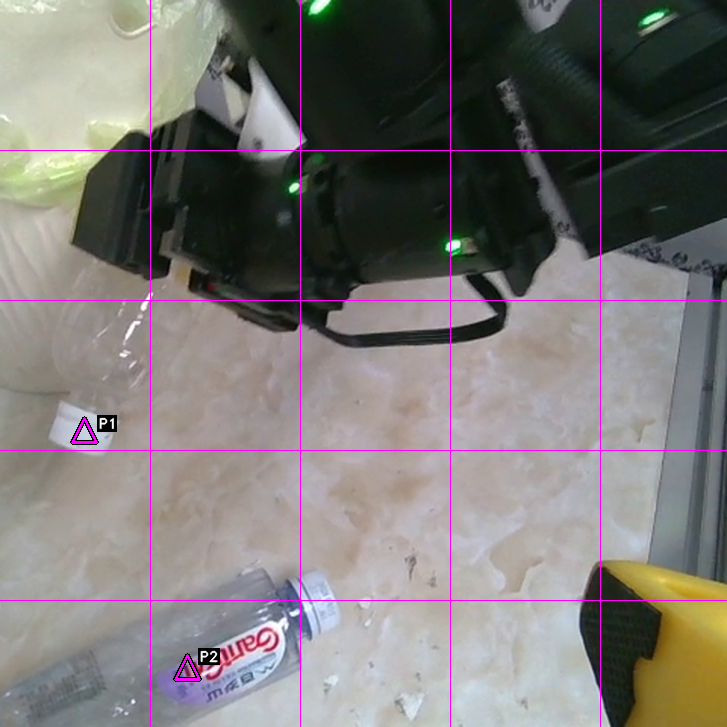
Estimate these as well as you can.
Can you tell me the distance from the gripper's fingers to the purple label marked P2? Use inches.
about 8.6 in
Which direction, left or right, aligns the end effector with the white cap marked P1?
left
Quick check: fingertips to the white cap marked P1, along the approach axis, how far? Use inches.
about 7.6 in
